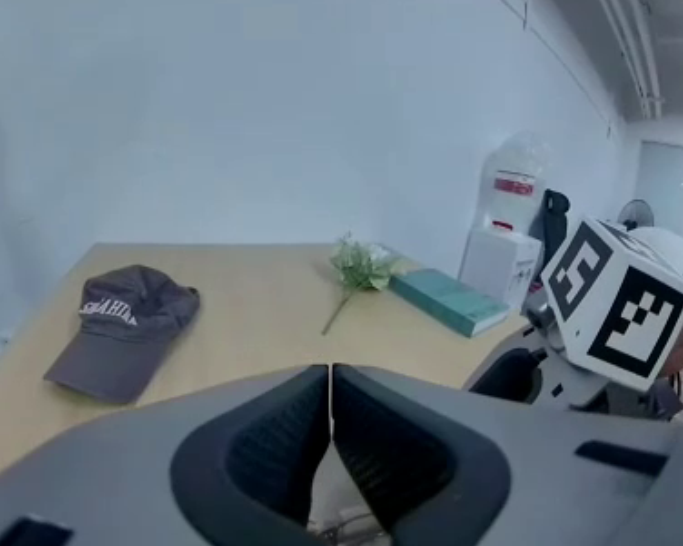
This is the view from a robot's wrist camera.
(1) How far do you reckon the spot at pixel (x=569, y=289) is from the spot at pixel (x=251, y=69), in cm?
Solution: 102.4 cm
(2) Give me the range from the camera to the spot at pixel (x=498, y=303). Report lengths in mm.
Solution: 689 mm
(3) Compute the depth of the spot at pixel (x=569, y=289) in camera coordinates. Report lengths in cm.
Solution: 14.6 cm
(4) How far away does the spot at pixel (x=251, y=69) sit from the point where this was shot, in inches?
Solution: 29.5 in
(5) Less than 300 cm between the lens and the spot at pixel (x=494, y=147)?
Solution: yes
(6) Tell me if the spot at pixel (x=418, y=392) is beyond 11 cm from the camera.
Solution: no
